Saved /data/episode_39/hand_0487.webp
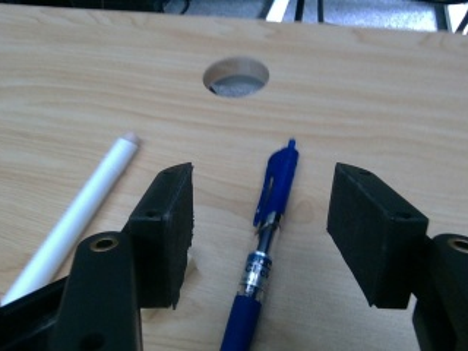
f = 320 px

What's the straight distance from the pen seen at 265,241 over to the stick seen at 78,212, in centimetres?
9.7
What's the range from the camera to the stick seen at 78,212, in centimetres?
16.3
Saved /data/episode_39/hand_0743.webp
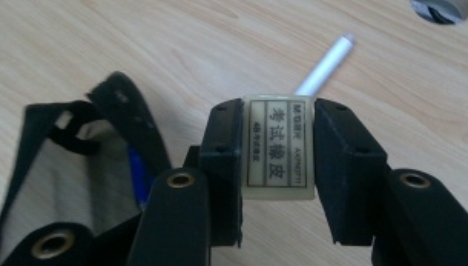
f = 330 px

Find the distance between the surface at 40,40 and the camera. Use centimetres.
29.9
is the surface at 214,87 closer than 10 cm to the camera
no
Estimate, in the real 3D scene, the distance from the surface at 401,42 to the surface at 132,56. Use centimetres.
22.1
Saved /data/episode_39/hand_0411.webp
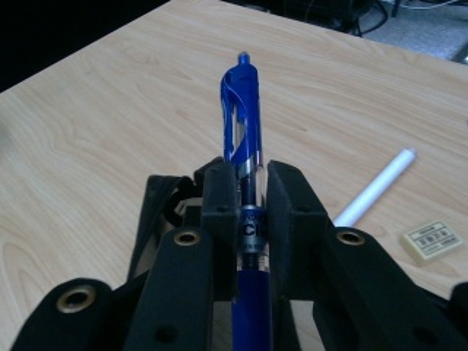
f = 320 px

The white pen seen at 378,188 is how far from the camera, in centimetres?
26.6
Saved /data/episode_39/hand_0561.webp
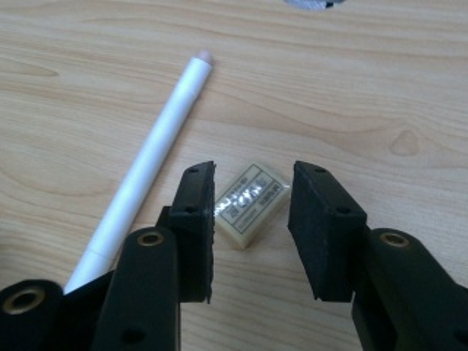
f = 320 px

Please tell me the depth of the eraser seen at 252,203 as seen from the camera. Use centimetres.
13.3
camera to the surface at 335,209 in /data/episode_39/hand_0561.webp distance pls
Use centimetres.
7.6
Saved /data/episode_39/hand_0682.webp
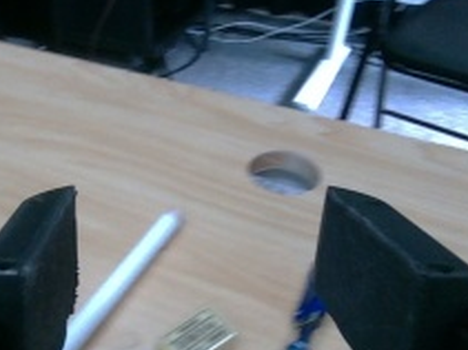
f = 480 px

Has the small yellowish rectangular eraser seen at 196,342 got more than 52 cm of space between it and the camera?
no
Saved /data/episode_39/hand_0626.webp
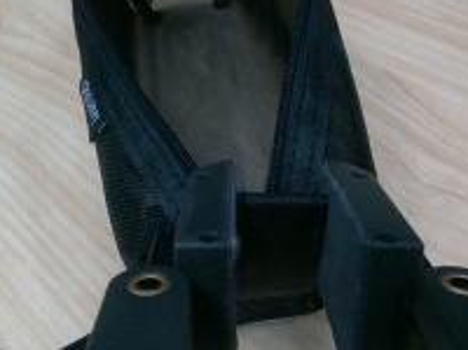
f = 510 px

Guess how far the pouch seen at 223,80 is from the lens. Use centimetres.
24.5
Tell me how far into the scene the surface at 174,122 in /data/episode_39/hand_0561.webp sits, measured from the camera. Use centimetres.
15.9
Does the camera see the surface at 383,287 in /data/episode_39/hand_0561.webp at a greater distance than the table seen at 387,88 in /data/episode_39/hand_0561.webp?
no
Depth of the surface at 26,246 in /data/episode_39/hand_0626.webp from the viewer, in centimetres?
19.3
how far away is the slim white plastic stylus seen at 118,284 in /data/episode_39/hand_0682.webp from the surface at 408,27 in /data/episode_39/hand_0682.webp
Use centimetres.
94.6
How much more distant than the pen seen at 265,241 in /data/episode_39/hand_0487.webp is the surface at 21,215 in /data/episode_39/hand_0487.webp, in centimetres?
2.8
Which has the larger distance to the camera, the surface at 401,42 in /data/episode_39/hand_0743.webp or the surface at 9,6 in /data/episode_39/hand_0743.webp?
surface at 9,6 in /data/episode_39/hand_0743.webp
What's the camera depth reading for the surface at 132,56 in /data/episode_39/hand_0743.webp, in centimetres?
28.1
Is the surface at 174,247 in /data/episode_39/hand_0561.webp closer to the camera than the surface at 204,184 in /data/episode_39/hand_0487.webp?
yes
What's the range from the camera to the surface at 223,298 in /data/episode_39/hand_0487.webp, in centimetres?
14.2
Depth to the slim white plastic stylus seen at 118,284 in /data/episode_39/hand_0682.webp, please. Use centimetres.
24.7
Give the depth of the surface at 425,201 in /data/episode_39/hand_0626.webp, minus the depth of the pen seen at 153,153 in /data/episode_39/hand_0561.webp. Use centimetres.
4.2
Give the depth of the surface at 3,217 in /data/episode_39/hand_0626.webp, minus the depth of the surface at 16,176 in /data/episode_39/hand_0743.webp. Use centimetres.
3.3
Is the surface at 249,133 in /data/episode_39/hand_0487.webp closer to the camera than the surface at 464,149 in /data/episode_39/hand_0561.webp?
no
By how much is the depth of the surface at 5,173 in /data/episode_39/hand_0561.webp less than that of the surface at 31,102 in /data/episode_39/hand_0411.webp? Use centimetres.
26.7
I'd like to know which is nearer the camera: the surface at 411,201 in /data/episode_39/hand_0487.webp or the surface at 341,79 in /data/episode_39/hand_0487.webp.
surface at 411,201 in /data/episode_39/hand_0487.webp
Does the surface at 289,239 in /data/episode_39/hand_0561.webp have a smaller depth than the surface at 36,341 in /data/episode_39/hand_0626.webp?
yes
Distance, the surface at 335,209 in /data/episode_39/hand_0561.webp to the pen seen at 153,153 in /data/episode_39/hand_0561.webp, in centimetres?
9.9
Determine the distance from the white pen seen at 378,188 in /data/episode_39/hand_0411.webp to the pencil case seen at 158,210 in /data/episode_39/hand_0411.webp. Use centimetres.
17.9
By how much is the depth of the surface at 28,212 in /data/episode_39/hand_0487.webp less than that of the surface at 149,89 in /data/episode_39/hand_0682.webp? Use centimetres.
25.5
